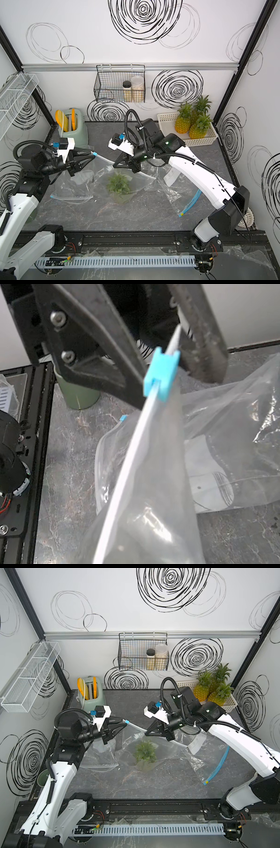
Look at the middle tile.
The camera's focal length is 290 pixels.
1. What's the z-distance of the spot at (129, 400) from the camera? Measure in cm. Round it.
13 centimetres
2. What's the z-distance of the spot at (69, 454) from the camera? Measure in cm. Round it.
52 centimetres
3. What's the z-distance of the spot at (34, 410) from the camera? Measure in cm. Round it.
59 centimetres
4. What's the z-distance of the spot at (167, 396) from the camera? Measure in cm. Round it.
11 centimetres
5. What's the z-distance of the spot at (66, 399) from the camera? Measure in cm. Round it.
58 centimetres
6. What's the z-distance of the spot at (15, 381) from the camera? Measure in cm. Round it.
66 centimetres
